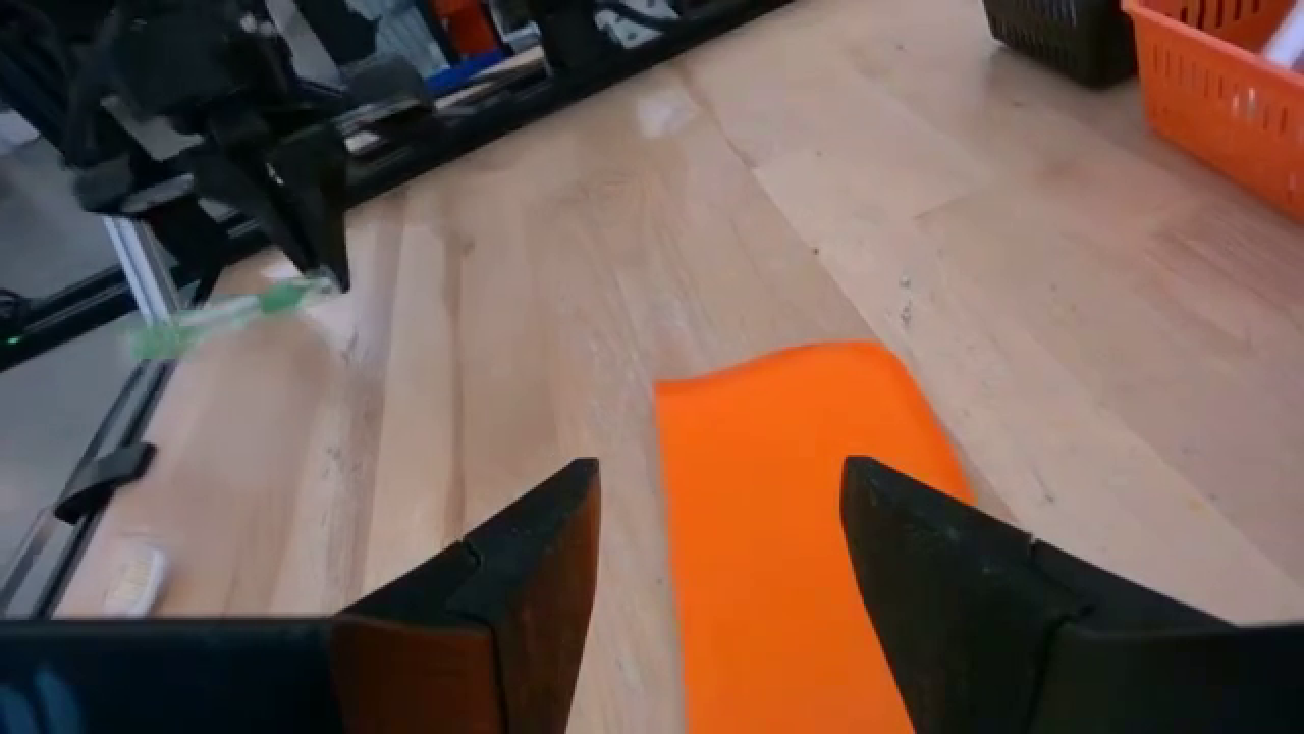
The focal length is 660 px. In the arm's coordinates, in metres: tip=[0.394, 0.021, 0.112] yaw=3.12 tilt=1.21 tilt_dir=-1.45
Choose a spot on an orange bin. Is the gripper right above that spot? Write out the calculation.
Orange bin: pixel (1225, 98)
Spot straight below the gripper: (841, 711)
Gap right in the picture ≈ 0.180 m
Gap up in the picture ≈ 0.170 m
Picture right, in the arm's axes = (cos(yaw), sin(yaw)) = (cos(3.12), sin(3.12)) = (-1.000, 0.022)
Picture up, in the arm's axes = (-sin(yaw), cos(yaw)) = (-0.022, -1.000)
Move = gap right × picture right + gap up × picture up = 0.180 × (-1.000, 0.022) + 0.170 × (-0.022, -1.000) = (-0.184, -0.166) m
New position = tip + move = (0.394, 0.021) + (-0.184, -0.166) = (0.210, -0.145) m
Distance to move = √((-0.184)² + (-0.166)²) = 0.248 m
Lined up (within 0.02 m)? 0.248 ≥ 0.02, so no
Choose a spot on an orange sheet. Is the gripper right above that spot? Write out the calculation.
Orange sheet: pixel (763, 425)
Spot straight below the gripper: (841, 711)
Gap right in the picture ≈ -0.008 m
Gap up in the picture ≈ 0.103 m
Picture right, in the arm's axes = (cos(yaw), sin(yaw)) = (cos(3.12), sin(3.12)) = (-1.000, 0.022)
Picture up, in the arm's axes = (-sin(yaw), cos(yaw)) = (-0.022, -1.000)
Move = gap right × picture right + gap up × picture up = -0.008 × (-1.000, 0.022) + 0.103 × (-0.022, -1.000) = (0.006, -0.103) m
New position = tip + move = (0.394, 0.021) + (0.006, -0.103) = (0.400, -0.082) m
Distance to move = √(0.006² + (-0.103)²) = 0.103 m
Lined up (within 0.02 m)? 0.103 ≥ 0.02, so no
